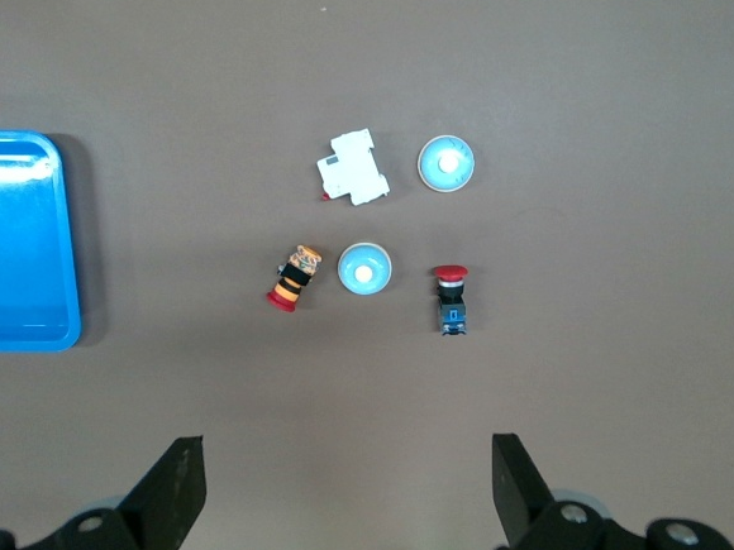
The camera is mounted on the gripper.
Input: For point (489, 349) and point (558, 531), which is farther from the camera?
Output: point (489, 349)
Input: For point (224, 435) and point (233, 115), which is farther from the camera?
Output: point (224, 435)
Input: Could you work out the distance between point (191, 291) and point (224, 435)? Measure in millimeters.
Output: about 198 millimeters
Input: Say whether point (65, 253) is located less than 1000 millimeters from the camera that shot this. Reply YES or NO.
Output: YES
Input: Range to point (191, 291)? Measure in millimeters.
Output: about 614 millimeters
